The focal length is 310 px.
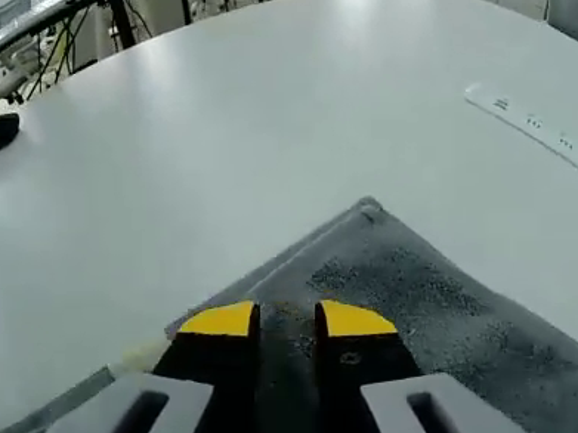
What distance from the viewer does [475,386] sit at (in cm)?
10.9

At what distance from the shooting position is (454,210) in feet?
0.613

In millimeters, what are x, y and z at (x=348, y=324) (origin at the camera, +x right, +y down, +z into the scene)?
(19, 36, 97)

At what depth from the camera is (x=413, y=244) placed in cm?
17.1

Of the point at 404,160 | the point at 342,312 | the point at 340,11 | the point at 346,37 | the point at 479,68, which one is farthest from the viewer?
the point at 340,11

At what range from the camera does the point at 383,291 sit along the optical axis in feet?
0.505

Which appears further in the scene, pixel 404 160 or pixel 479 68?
pixel 479 68

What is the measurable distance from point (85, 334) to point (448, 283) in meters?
0.206

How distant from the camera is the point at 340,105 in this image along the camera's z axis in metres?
0.266

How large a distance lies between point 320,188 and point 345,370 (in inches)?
5.72

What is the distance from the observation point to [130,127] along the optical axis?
0.266m

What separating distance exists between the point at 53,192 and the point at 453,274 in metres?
0.307

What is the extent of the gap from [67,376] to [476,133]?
0.348m

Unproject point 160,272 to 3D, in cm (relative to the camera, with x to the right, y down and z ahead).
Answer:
(-7.5, 3.5, 17.2)

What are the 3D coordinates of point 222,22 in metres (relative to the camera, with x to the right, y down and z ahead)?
(-0.114, -0.328, 0.450)

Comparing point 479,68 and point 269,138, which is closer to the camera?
point 269,138

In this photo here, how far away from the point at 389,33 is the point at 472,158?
0.275 metres

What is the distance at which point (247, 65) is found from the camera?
12.96 inches

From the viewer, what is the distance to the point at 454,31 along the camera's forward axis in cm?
38.9

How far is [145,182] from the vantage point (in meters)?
0.219

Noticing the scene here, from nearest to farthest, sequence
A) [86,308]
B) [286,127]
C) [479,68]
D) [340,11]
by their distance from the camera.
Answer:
[86,308] → [286,127] → [479,68] → [340,11]

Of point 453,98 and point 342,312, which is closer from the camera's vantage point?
point 342,312

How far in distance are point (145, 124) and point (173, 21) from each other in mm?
1897
